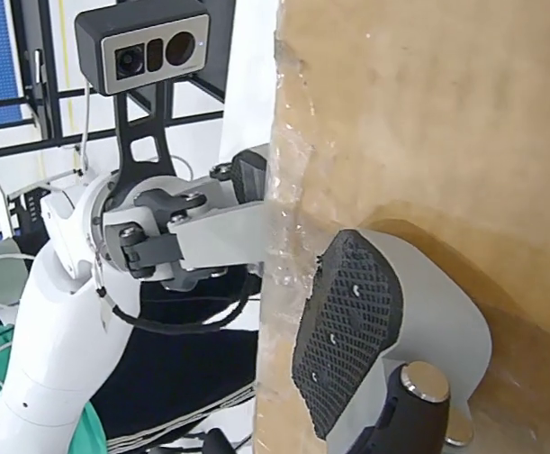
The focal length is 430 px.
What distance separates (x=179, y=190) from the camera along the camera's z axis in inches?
9.29

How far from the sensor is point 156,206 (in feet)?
0.73

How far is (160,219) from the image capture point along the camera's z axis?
0.22 m

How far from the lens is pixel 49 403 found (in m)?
0.35

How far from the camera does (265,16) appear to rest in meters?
0.34

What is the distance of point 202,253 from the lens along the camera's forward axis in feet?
0.71
